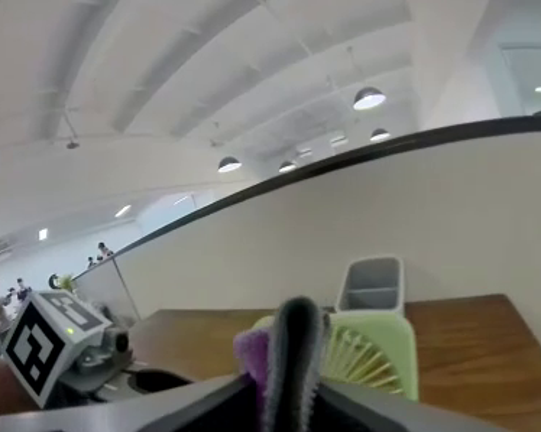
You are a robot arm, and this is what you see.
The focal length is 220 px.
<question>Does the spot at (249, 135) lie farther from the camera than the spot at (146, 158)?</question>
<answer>Yes.</answer>
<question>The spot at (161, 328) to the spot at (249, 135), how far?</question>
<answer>5.50 meters.</answer>
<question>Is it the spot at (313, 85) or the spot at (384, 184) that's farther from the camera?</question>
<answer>The spot at (313, 85).</answer>
